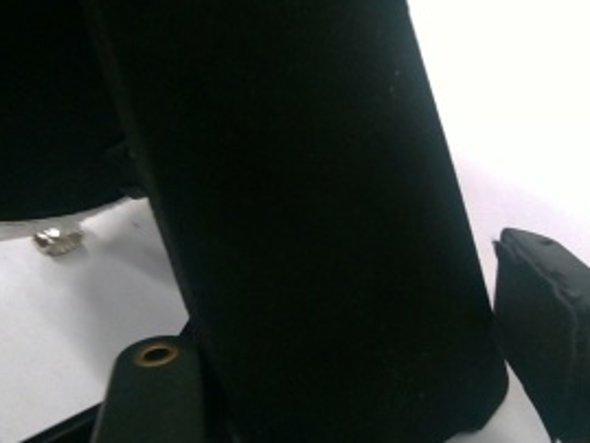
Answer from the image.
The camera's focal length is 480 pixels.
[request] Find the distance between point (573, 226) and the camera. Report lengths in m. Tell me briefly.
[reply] I'd estimate 0.151 m.
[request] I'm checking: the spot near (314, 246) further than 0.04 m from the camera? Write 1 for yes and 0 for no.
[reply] 1
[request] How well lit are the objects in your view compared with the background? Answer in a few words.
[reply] Objects very dark, background bright
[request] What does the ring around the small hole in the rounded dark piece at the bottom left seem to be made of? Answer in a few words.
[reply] Brass-coloured metal
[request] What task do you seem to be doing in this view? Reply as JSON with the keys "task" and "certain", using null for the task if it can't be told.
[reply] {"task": null, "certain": false}
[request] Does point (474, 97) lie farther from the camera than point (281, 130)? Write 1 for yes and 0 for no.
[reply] 1
